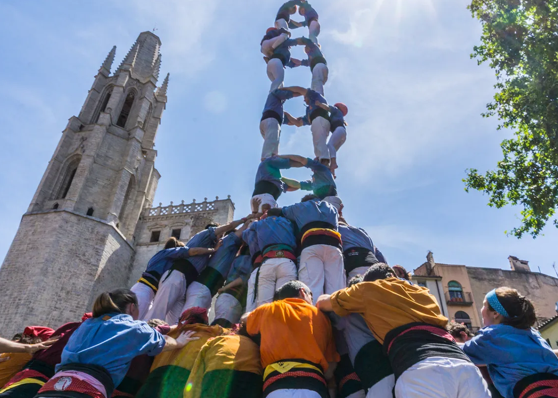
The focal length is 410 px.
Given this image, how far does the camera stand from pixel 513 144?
43.5ft

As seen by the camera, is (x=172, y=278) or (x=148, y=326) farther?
(x=172, y=278)

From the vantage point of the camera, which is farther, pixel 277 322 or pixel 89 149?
pixel 89 149

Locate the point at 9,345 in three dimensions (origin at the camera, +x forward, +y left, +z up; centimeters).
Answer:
(398, 257, -139)

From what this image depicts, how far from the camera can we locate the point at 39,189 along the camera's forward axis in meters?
31.4

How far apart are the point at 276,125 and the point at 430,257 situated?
77.7 ft

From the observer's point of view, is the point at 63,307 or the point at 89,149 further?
the point at 89,149

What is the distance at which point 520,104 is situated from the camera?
1216 centimetres

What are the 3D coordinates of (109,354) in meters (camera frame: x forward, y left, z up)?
(3.50, 1.42, -1.30)

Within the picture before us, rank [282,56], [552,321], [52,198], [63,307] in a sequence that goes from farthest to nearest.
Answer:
1. [52,198]
2. [63,307]
3. [552,321]
4. [282,56]

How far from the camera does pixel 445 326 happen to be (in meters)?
3.35

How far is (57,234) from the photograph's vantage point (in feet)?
90.6

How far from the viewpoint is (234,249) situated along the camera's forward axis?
7.99 meters

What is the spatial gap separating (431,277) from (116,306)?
91.7 feet

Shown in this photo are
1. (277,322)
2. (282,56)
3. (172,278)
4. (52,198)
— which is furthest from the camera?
(52,198)

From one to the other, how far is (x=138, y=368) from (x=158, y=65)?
45146 mm

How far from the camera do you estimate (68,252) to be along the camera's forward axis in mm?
27191

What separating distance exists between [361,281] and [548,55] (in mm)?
10411

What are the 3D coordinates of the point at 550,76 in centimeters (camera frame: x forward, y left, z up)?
(1099, -726, 326)

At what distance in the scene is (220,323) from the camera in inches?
272

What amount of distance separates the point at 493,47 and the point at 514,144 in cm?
321

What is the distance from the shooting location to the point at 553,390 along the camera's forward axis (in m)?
3.01

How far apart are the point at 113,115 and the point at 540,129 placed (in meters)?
34.8
